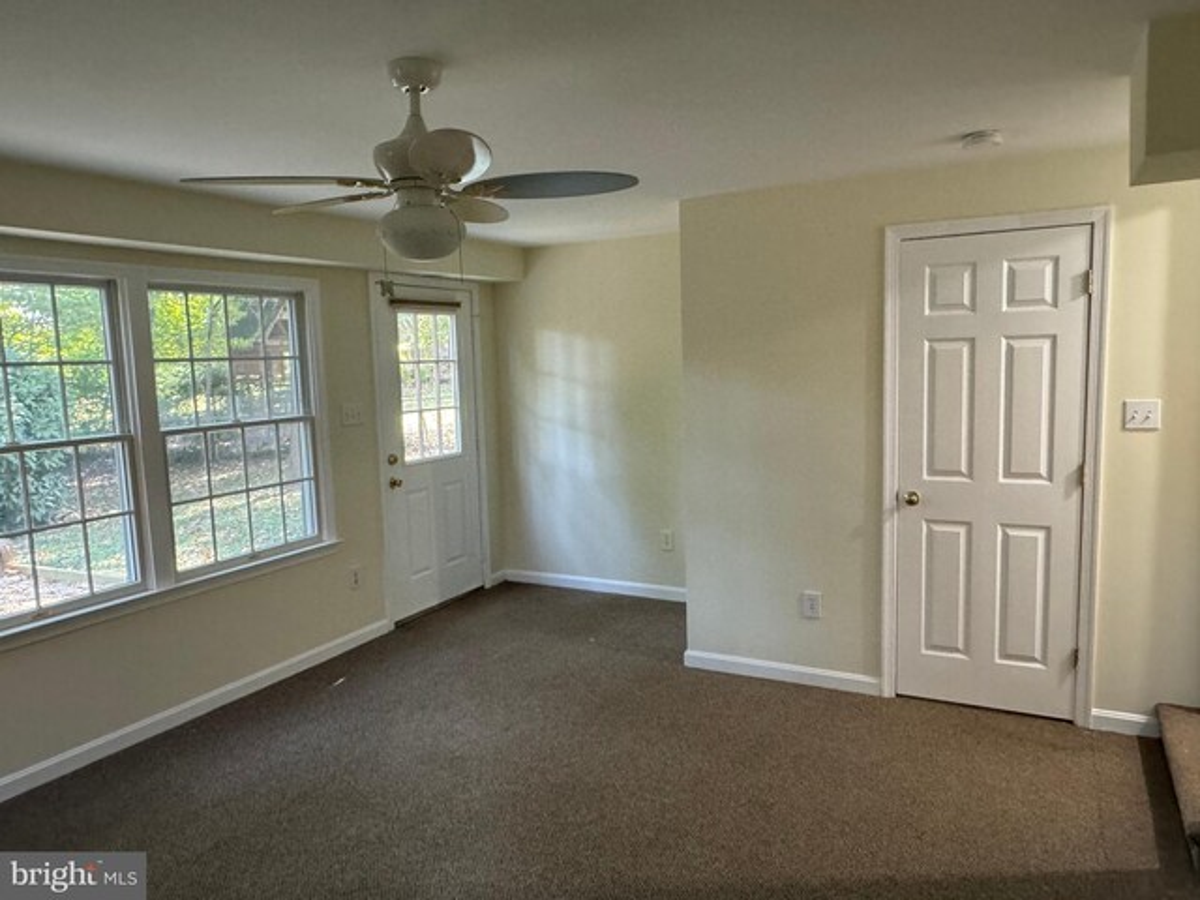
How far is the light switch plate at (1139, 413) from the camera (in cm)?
291.2
